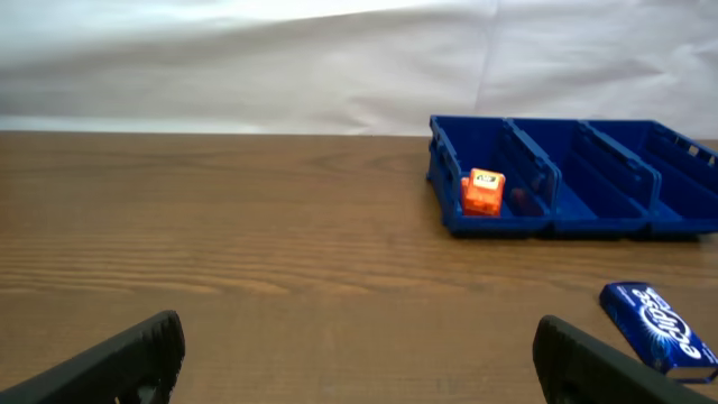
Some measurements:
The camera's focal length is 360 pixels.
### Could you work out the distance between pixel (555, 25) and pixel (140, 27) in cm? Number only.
59

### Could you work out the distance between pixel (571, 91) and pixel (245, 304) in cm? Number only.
57

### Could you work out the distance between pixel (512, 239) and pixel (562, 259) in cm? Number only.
5

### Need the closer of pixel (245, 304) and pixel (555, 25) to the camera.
pixel (245, 304)

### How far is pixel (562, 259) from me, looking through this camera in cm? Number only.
36

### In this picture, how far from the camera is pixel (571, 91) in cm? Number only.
57

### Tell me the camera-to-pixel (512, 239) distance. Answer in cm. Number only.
39

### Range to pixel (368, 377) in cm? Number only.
26

